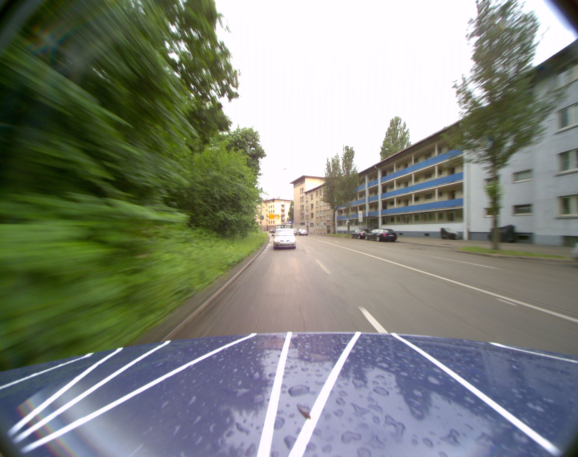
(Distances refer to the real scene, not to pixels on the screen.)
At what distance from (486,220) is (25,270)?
26045mm

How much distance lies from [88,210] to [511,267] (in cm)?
1464

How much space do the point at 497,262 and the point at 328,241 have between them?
15982 millimetres

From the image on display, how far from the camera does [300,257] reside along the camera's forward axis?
1166 centimetres

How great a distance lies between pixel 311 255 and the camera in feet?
40.3

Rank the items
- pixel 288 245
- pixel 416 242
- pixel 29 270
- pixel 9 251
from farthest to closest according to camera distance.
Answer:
pixel 416 242
pixel 288 245
pixel 9 251
pixel 29 270

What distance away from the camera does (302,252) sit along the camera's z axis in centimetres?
1393

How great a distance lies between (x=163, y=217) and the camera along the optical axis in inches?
251

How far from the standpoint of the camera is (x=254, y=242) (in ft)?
48.4

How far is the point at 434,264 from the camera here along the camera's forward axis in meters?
9.01

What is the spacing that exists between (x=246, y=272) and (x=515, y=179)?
73.7 ft

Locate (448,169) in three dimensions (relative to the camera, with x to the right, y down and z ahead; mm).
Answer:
(18224, -7033, 23387)

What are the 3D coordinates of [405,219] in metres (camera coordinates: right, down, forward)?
(17.08, -1.63, 30.08)

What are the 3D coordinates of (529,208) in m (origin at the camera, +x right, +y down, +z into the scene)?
(19.76, -1.87, 16.76)

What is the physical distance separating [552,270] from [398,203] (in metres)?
25.2

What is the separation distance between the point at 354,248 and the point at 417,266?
23.0 feet

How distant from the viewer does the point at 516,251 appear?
1231 cm

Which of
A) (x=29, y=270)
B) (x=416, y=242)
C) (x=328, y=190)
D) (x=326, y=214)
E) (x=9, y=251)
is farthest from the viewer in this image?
(x=326, y=214)

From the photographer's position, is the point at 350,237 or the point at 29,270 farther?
the point at 350,237

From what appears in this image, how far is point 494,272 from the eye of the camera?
288 inches

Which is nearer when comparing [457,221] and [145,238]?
[145,238]

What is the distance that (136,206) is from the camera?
535cm

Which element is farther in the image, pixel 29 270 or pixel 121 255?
pixel 121 255
